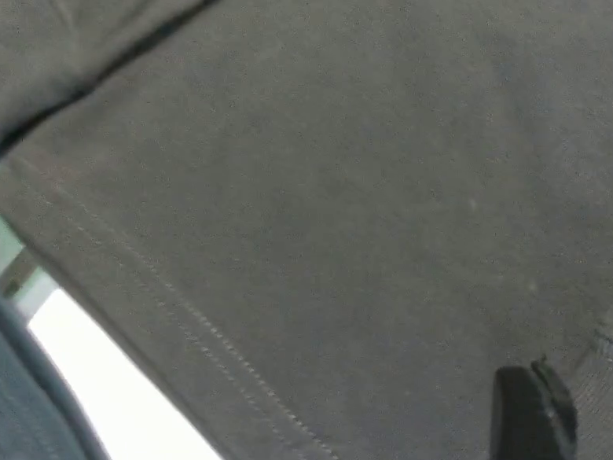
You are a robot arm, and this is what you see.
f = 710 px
Does the spot at pixel [218, 163] appear deeper in the image than the spot at pixel [592, 14]? Answer in JSON.
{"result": true}

Is the spot at pixel [69, 364] nearer to the point the photo was taken from than the spot at pixel [448, 374]? Answer in JSON.
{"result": false}

Checking: how far is the spot at pixel [527, 6] from my camera right now (inches)? Answer in JSON.
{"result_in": 8.4}

What's the z-distance of the spot at pixel [441, 388] from the camera (inches)? Answer in JSON.
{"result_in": 7.9}

How far away does the spot at pixel [103, 12] sit from the point where this was shot (inches)? Answer in JSON.
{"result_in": 10.7}

